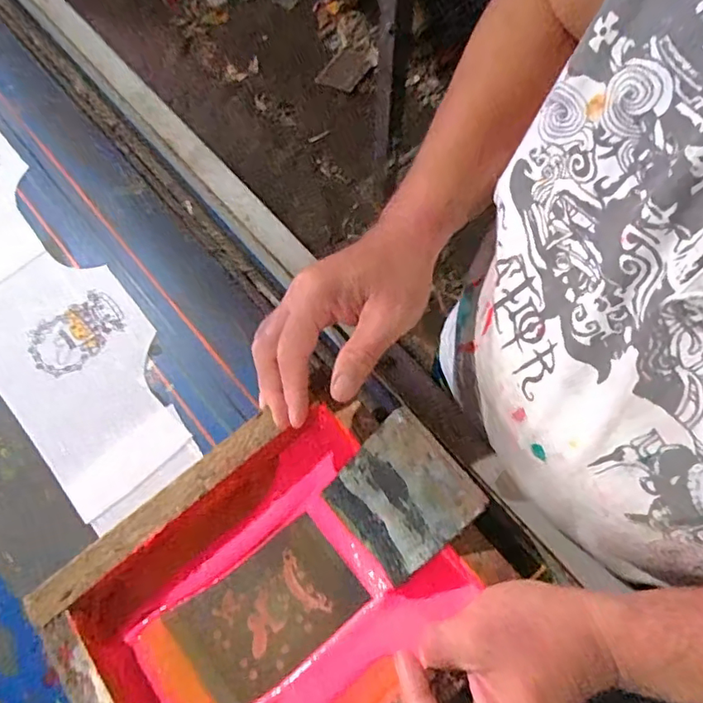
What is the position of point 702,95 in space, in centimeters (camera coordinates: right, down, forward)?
(14.1, -10.3, 21.3)

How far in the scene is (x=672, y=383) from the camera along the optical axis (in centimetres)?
26.2

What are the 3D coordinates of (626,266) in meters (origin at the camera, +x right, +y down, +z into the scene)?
(0.131, -0.040, 0.254)

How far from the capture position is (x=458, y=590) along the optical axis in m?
0.380

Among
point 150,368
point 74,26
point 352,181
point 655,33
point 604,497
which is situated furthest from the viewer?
point 352,181

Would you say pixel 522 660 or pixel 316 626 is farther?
pixel 316 626

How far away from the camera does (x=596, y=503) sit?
0.324 meters

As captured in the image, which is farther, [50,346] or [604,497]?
[50,346]

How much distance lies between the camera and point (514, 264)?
32.2 cm

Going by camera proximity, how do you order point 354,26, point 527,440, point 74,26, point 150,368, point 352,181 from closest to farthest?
point 527,440, point 150,368, point 74,26, point 352,181, point 354,26

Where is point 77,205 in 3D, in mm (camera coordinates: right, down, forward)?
(-272, -145, 529)

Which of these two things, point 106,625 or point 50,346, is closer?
point 106,625

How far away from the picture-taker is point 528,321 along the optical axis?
32.5 cm

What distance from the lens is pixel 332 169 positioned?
1648 mm

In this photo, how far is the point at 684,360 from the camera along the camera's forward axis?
0.252 meters

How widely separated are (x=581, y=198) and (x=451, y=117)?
155 millimetres

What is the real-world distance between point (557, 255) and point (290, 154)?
4.642ft

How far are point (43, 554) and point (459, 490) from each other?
326 mm

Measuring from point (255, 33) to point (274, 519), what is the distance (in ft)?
6.141

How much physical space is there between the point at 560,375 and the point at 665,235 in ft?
0.319

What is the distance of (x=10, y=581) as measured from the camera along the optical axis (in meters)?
0.411

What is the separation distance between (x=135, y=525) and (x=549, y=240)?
328 mm

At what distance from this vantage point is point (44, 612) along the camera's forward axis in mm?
350
